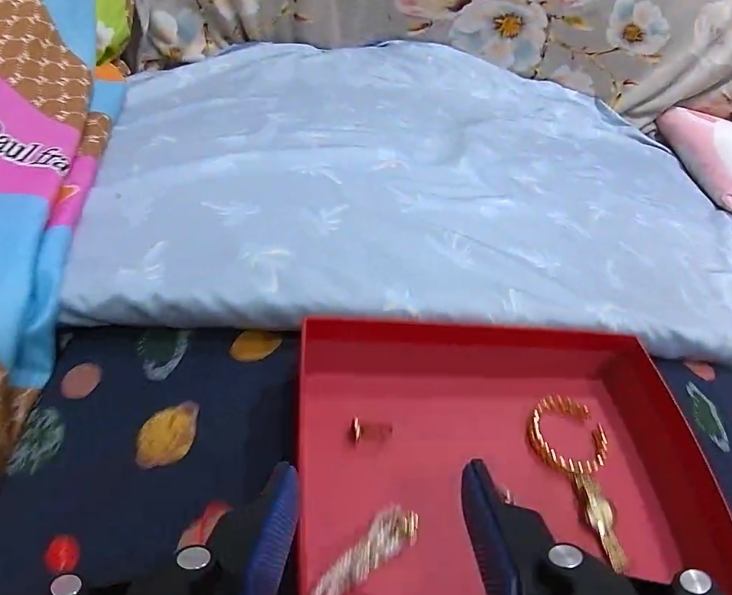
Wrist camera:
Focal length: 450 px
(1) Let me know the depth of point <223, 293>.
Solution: About 28.6cm
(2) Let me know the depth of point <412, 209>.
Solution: About 40.5cm
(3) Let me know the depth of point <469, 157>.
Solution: About 53.9cm
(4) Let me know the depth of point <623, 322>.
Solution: About 32.9cm
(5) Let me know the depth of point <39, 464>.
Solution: About 20.8cm
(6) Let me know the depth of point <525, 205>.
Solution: About 46.2cm
